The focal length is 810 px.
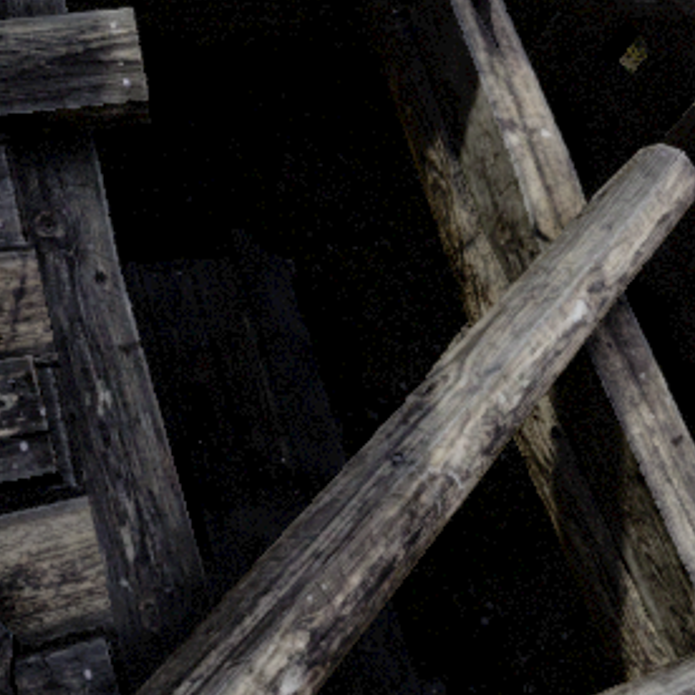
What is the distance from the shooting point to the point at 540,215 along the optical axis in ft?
14.2

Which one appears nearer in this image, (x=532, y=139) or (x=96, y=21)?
(x=96, y=21)

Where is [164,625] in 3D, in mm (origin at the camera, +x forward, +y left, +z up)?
(2692, 595, -948)

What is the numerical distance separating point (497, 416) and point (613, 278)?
1.10 metres

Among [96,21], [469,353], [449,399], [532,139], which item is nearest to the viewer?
[449,399]

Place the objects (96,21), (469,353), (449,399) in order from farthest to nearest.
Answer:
(96,21) > (469,353) > (449,399)

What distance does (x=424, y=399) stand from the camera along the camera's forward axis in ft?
10.2

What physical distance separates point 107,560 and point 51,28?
7.23 ft

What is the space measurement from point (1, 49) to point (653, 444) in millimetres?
3272

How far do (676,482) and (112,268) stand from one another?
268cm

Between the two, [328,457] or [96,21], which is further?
[328,457]

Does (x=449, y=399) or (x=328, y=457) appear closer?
(x=449, y=399)

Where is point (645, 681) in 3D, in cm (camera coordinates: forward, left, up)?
(311, -127, -142)

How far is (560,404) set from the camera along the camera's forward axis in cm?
416

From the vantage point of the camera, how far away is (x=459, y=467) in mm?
2907

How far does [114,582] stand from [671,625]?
2.51 meters

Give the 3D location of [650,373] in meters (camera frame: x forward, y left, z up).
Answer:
(3.97, -1.57, -0.15)

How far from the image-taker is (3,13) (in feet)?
12.8

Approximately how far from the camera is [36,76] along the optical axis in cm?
355

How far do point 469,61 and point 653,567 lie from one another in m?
2.98

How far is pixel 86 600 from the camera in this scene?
2.68 metres

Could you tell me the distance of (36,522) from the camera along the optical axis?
2794 millimetres

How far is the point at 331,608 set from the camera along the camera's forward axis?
249 cm
